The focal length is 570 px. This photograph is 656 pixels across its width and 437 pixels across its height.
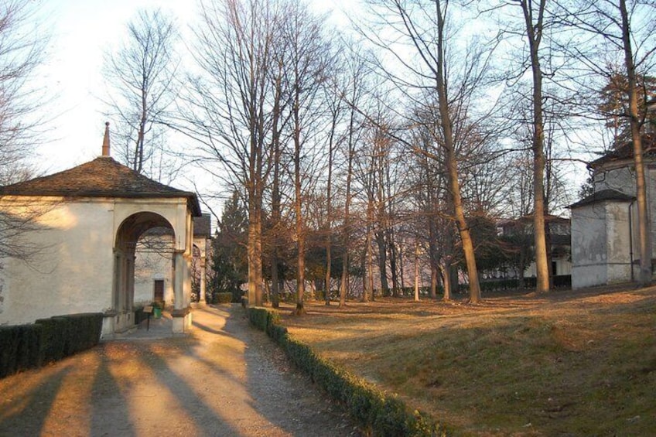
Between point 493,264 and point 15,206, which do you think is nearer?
point 15,206

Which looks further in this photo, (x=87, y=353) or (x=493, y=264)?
(x=493, y=264)

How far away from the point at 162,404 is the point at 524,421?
21.9ft

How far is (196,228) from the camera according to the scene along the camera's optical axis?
159 feet

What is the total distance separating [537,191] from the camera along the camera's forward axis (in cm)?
2084

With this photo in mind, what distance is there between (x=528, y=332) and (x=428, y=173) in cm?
1724

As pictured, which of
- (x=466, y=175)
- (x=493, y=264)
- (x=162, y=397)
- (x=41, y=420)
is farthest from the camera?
(x=493, y=264)

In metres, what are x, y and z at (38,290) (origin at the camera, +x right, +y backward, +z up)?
(-10.17, -20.17, -2.53)

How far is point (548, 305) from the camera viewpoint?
15.9 metres

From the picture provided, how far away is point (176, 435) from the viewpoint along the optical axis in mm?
8500

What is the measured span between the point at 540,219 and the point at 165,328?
16422 mm

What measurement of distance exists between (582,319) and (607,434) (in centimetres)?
505

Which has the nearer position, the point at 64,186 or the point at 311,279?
the point at 64,186

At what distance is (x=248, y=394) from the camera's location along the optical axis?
1154 cm

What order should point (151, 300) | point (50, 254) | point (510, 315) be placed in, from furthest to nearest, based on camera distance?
point (151, 300)
point (50, 254)
point (510, 315)

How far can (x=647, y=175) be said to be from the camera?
1128 inches

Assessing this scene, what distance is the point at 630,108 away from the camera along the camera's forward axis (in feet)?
53.9

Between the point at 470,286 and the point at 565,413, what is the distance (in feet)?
52.8

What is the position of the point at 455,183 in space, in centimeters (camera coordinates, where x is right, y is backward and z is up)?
(504, -2275, 138)

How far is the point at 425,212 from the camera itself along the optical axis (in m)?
22.9

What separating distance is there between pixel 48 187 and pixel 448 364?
628 inches

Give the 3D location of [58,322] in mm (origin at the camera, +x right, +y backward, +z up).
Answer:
(-6707, -14289, -2579)

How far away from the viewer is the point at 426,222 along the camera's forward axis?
1439 inches
